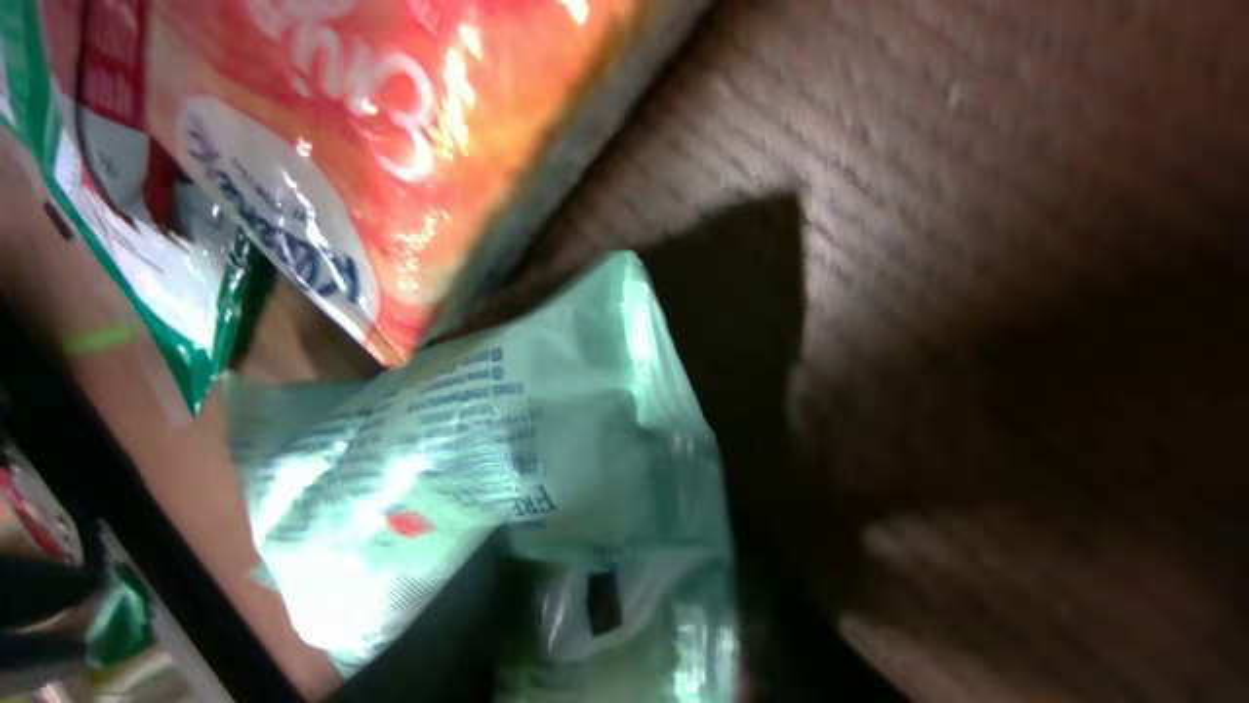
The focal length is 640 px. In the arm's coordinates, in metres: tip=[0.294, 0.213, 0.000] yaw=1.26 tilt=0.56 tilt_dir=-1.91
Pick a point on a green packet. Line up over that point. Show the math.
Green packet: at (535, 432)
Spot straight below the gripper: (617, 581)
Offset right in the picture ~ -0.007 m
Offset up in the picture ~ 0.028 m
Picture right, in the arm's axes = (cos(yaw), sin(yaw)) = (cos(1.26), sin(1.26)) = (0.306, 0.952)
Picture up, in the arm's axes = (-sin(yaw), cos(yaw)) = (-0.952, 0.306)
Move = offset right * picture right + offset up * picture up = -0.007 * (0.306, 0.952) + 0.028 * (-0.952, 0.306) = (-0.029, 0.002) m
Goal = tip + move = (0.294, 0.213) + (-0.029, 0.002) = (0.265, 0.215) m
Distance to move = sqrt((-0.029)**2 + 0.002**2) = 0.029 m
Lined up already (within 0.02 m)? 0.029 >= 0.02, so no
